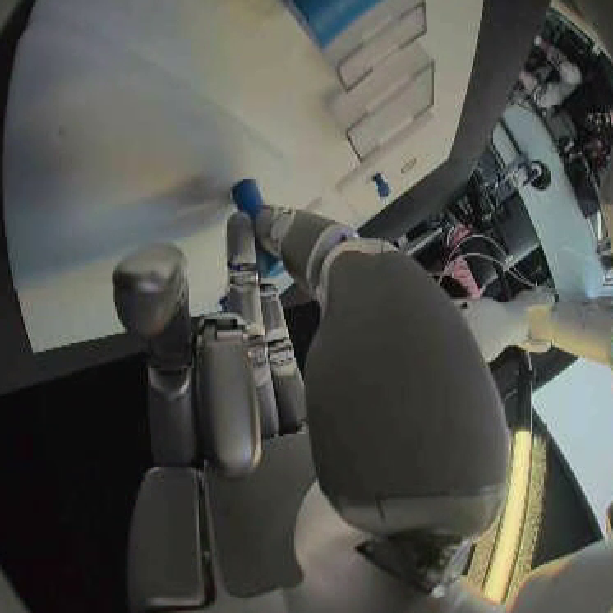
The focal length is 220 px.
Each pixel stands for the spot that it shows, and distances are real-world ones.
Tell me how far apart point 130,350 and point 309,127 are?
305 millimetres

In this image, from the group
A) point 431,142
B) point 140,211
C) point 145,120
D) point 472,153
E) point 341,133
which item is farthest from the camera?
point 472,153

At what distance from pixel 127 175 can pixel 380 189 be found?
0.690 ft

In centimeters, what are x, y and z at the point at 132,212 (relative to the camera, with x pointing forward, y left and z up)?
(9.8, 9.8, 4.1)

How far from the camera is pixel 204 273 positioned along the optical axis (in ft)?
0.67

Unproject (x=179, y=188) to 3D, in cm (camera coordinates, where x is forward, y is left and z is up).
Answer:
(10.8, 7.3, 5.4)

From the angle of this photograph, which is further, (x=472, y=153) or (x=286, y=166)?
(x=472, y=153)

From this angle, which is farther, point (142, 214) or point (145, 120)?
point (142, 214)

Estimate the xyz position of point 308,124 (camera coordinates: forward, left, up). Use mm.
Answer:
(120, 0, 91)

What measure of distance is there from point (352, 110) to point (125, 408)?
37.4 centimetres

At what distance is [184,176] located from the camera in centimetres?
10.4

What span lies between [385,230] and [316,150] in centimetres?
38.1

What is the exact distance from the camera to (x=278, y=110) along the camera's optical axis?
0.10 m

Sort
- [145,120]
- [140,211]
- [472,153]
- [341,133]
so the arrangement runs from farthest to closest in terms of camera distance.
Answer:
[472,153], [341,133], [140,211], [145,120]

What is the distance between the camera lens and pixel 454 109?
16.4cm

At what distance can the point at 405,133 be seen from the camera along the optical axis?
16.8 centimetres

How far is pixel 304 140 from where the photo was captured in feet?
0.43

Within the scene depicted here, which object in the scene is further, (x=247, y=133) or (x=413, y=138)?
(x=413, y=138)

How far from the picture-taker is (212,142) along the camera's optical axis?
97mm

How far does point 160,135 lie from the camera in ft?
0.25

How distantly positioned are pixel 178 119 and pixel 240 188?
54 millimetres

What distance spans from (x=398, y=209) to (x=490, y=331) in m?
0.26

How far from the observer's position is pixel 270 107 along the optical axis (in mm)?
98
